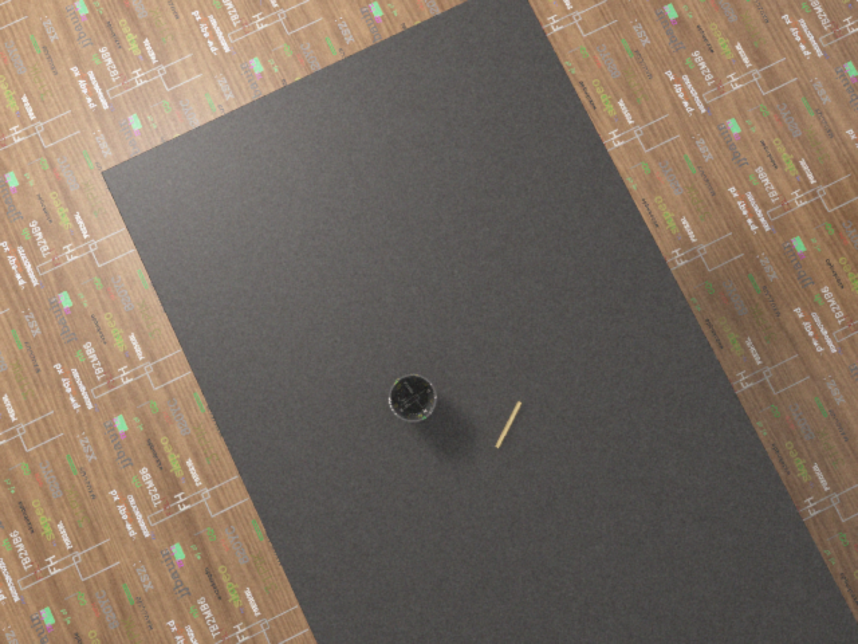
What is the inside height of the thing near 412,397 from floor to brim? 67 mm.
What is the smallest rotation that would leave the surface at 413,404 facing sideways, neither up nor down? 88°.
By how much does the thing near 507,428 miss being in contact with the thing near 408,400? 108 mm.
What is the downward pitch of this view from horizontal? 84°.
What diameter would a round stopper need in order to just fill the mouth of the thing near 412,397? 59 mm.
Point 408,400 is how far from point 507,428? 146 mm.
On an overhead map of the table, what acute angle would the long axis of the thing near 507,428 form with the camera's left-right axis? 62°.
